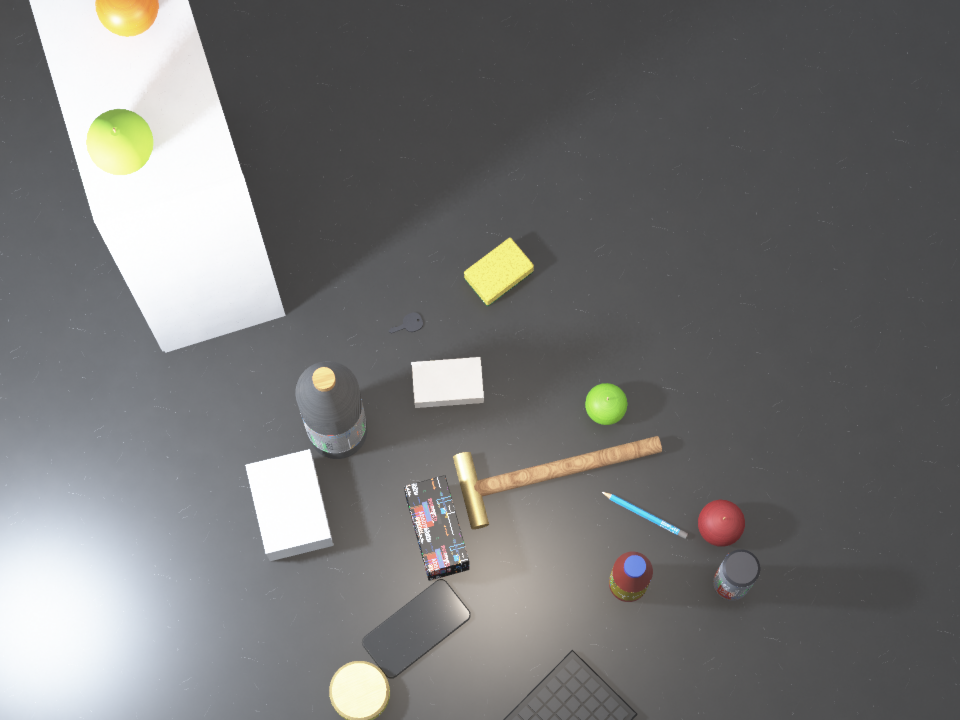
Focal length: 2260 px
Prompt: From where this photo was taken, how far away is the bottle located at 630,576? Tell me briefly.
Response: Its depth is about 10.3 feet.

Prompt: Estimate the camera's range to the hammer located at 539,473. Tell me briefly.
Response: Roughly 10.8 feet from the viewpoint.

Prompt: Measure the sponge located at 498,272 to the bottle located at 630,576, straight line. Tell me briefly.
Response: I'd say 1.7 feet.

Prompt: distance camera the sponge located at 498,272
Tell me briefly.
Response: Around 11.0 feet.

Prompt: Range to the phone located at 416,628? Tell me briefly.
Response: Roughly 10.7 feet from the viewpoint.

